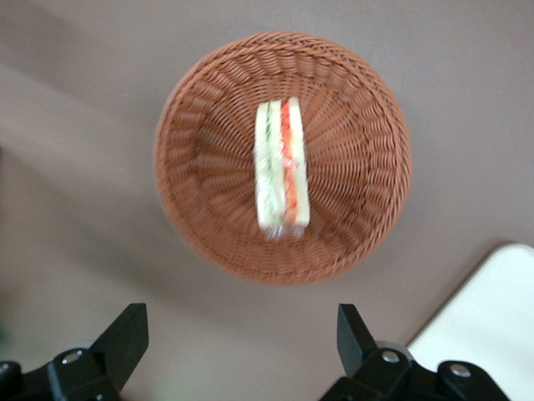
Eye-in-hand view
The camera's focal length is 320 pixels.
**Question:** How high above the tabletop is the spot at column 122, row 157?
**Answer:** Approximately 0.0cm.

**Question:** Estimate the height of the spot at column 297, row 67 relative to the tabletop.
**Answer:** Approximately 1.8cm.

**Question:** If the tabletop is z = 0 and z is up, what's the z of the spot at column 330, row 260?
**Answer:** Approximately 4.4cm.

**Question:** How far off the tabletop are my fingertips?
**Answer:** Approximately 27.9cm.

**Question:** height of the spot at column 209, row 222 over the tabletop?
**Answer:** Approximately 2.1cm.

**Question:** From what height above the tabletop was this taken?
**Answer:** Approximately 41.5cm.

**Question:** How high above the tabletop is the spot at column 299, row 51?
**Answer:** Approximately 5.0cm.

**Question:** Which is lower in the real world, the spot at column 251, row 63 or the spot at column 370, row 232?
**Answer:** The spot at column 251, row 63.

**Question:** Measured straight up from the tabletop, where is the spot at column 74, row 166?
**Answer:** Approximately 0.0cm.

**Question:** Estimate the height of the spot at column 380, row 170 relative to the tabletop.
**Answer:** Approximately 2.7cm.

